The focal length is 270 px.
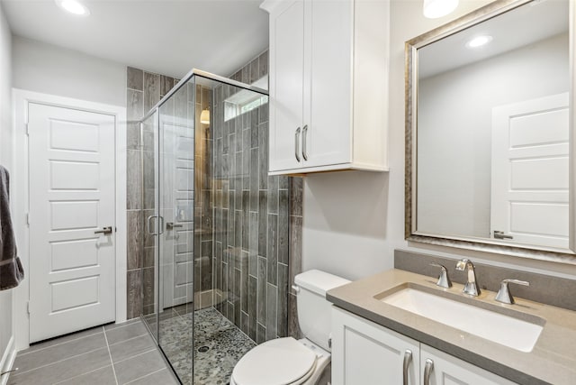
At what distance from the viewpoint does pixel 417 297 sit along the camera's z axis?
118 cm

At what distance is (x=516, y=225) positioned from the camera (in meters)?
1.06

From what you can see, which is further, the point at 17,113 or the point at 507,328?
the point at 17,113

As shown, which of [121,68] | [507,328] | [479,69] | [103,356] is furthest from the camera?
[121,68]

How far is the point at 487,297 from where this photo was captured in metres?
1.03

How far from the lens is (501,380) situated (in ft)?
2.08

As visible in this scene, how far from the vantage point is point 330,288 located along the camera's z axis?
4.90ft

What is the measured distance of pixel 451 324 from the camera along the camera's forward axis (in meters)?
1.05

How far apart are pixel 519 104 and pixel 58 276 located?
136 inches

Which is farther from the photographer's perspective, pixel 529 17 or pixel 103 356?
pixel 103 356

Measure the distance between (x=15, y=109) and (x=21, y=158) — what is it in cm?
40

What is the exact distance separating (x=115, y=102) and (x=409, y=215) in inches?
113

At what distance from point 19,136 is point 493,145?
3286 millimetres

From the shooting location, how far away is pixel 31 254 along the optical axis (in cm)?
231

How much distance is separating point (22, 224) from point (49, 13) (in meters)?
1.65

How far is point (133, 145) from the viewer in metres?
2.78

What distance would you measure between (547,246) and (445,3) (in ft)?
3.43

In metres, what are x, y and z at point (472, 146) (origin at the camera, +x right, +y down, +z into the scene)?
(0.81, -0.20, 1.20)

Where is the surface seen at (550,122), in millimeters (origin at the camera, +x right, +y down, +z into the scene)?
(952, -255, 982)

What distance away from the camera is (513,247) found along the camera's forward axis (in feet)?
3.45

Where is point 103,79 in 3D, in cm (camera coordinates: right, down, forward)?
(-179, -109, 263)

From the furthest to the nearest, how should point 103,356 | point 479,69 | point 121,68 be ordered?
point 121,68, point 103,356, point 479,69

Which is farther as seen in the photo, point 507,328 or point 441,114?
point 441,114
